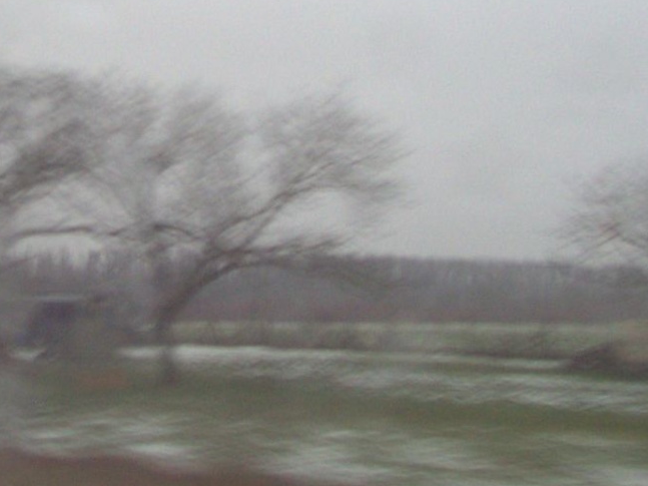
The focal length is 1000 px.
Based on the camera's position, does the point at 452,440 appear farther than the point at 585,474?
Yes

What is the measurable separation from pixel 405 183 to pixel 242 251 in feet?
15.9

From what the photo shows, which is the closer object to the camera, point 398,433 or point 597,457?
point 597,457

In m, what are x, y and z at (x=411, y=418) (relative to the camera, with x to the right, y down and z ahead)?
(1.79, 3.71, 22.82)

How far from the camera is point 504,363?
46030mm

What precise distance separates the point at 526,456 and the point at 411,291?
1342 cm

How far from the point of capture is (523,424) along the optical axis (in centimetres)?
2206

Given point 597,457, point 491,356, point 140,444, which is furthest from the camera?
point 491,356

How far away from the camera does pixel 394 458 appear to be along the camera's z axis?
15.7 m

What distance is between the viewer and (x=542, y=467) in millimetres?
15210

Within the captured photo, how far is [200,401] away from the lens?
81.7 ft

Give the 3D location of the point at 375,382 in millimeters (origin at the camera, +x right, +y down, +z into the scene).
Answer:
(1555, 4470, 34261)

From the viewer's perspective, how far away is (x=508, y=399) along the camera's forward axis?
27896mm

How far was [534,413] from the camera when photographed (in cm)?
2459

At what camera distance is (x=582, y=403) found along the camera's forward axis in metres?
27.3

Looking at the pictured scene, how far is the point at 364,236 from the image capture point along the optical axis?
29.3 m

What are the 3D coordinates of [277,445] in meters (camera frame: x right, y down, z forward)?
(-0.76, 3.21, 16.62)

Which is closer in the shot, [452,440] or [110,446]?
[110,446]

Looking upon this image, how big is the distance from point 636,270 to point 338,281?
16.1 m

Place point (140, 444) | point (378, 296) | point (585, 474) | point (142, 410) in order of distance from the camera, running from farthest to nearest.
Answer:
point (378, 296) > point (142, 410) > point (140, 444) > point (585, 474)

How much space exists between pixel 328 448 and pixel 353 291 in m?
13.9

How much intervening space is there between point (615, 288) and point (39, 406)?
22954 millimetres

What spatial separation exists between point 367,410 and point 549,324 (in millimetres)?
25081
